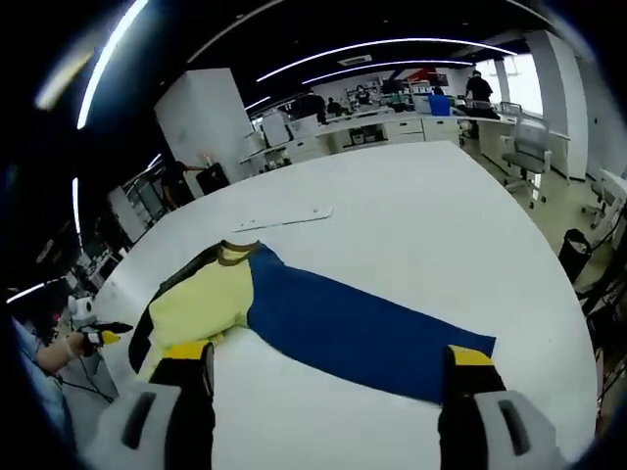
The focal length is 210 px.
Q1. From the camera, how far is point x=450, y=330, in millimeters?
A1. That's 185 mm.

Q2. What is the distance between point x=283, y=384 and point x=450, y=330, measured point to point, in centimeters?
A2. It's about 19.4 cm.

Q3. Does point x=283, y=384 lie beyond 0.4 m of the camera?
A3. no

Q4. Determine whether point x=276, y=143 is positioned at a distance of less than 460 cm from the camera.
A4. yes

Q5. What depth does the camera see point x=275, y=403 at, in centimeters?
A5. Somewhere near 17.8 cm.

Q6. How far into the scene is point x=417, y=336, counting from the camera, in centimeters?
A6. The camera is 19.5 cm from point x=417, y=336.

